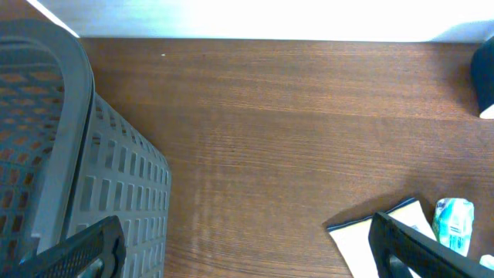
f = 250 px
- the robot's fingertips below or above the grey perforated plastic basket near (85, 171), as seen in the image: below
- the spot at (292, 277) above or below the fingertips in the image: below
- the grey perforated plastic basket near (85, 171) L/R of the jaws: left
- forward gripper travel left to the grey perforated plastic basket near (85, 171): 8.8 cm
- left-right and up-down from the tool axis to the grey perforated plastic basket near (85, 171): 12.3 cm left, 3.2 cm down
